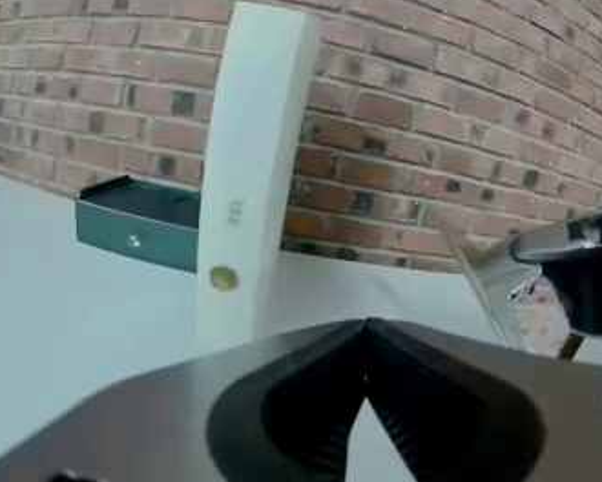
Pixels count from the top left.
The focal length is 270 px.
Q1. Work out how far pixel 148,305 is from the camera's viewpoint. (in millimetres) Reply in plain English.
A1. The estimated depth of pixel 148,305 from the camera is 335 millimetres.

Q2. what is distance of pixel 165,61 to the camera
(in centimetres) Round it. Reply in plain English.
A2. Relative to the camera, pixel 165,61 sits at a depth of 43 centimetres.

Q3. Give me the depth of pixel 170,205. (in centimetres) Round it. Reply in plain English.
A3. The estimated depth of pixel 170,205 from the camera is 46 centimetres.

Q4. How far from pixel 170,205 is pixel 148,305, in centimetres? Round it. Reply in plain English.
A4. A string stretched from pixel 148,305 to pixel 170,205 would measure 19 centimetres.

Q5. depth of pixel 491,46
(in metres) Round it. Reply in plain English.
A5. Measured from the camera, pixel 491,46 is 0.36 metres away.

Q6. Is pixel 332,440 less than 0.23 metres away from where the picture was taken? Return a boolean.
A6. True

